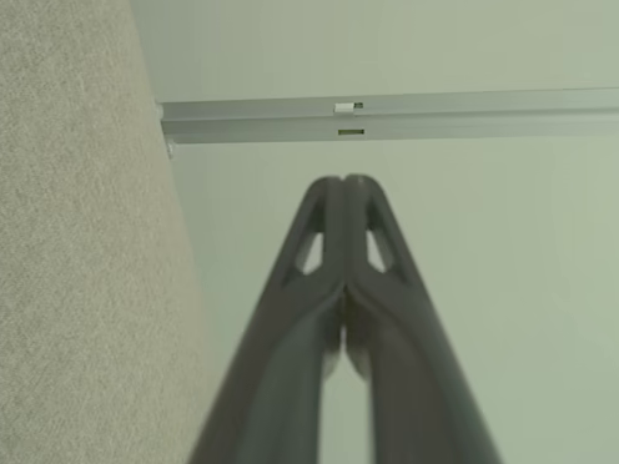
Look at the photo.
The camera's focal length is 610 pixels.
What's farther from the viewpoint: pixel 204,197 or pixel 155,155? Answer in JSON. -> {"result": "pixel 204,197"}
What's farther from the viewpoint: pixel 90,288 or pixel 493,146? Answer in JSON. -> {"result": "pixel 493,146"}
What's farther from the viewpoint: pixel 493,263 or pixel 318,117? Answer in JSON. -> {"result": "pixel 493,263"}
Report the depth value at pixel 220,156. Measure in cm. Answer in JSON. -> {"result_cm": 83.0}
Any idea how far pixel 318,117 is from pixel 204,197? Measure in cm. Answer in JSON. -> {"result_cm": 21.4}
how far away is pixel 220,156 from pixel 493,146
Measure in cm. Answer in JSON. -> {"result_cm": 36.5}
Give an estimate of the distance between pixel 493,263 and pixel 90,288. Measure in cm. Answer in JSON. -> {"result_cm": 71.1}
